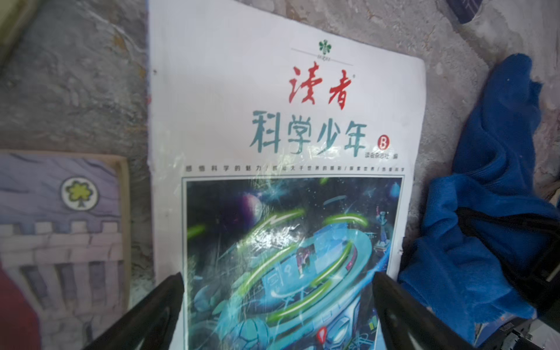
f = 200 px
[request] From the wrist camera, does the cloth located at (x=452, y=276) show up left or right of the gripper?
[reply] Right
[request] Relative to the claw's center line in the wrist camera, how far up or down is the book located at (x=286, y=110)? Round it. Spell it out.
[reply] Seven centimetres up
[request] How far forward until the jaws are level with the book located at (x=286, y=110)? Round it. Spell it out.
[reply] Six centimetres
[request] How far does the arm still need to advance before the fingertips are even with the cloth located at (x=452, y=276)? Round it. Spell it out.
[reply] Four centimetres
